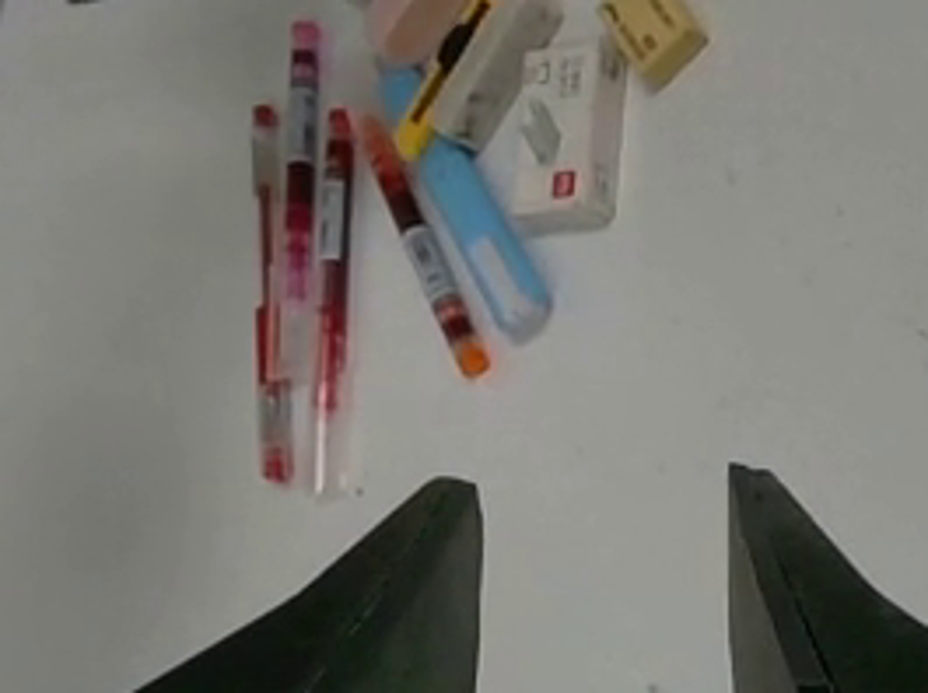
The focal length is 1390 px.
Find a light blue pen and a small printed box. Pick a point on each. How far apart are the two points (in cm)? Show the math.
Light blue pen: pixel (446, 173), depth ≈ 46.0 cm
Small printed box: pixel (579, 78), depth ≈ 43.4 cm
Difference in the image plane ≈ 5.3 cm
Depth difference = 46.0 - 43.4 = 2.6 cm
Total distance = sqrt(difference in the image plane^2 + depth difference^2) = sqrt(5.3^2 + 2.6^2) = 5.9 cm
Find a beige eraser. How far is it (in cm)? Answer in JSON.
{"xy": [656, 33], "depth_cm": 41.5}
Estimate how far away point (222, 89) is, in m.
0.559
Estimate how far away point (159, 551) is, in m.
0.523
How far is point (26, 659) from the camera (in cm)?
55.9
